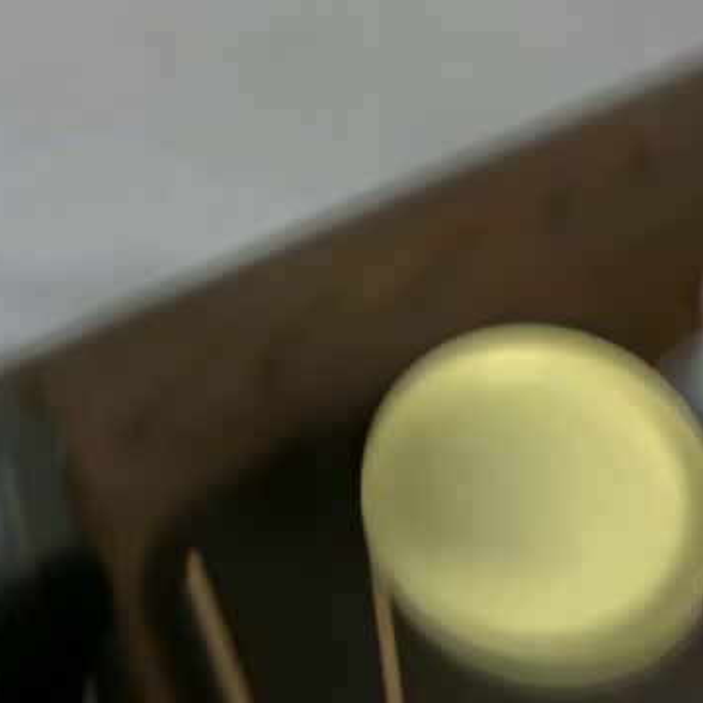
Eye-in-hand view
Question: What's the remaining forward stroke to the yellow plate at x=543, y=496? Give it in inches. Roughly is fine. Digits only.
Answer: 8

Question: distance left right from fingers to the yellow plate? Give it in inches. Roughly is fine. Digits only. Use signs: + is left.
Answer: -3

